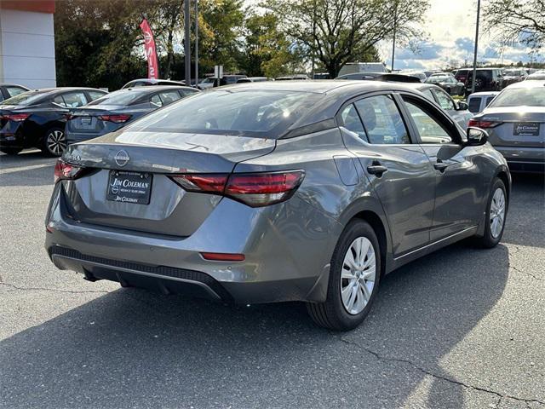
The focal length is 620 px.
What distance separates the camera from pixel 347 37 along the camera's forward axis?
115ft

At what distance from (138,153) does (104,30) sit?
37790 millimetres

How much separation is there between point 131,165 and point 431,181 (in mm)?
2392

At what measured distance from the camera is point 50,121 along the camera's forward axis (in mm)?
13055

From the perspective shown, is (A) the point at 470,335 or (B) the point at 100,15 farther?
(B) the point at 100,15

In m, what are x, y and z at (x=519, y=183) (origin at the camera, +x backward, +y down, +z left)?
(-10.28, -0.35, -4.09)

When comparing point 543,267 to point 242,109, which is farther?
point 543,267

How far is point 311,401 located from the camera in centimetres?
313

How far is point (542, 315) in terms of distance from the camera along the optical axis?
4.39m

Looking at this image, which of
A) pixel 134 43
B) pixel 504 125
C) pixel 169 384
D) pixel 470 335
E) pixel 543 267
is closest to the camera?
pixel 169 384

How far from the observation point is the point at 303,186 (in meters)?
3.54

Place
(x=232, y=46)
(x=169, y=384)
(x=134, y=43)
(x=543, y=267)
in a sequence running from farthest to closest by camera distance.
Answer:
(x=232, y=46) → (x=134, y=43) → (x=543, y=267) → (x=169, y=384)

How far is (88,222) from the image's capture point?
3.76 metres

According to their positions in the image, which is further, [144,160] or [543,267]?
[543,267]

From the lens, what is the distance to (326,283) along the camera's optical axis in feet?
12.2

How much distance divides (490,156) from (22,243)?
15.3ft

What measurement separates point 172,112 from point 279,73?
1323 inches

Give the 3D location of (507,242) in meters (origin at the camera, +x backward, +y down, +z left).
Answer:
(-6.51, 0.40, -2.47)

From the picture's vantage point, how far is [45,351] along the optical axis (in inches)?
145

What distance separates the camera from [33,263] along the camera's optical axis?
17.9 feet

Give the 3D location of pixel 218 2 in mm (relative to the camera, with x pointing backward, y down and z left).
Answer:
(-41156, -13440, 3594)

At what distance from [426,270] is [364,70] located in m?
24.8

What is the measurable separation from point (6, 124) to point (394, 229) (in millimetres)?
10547
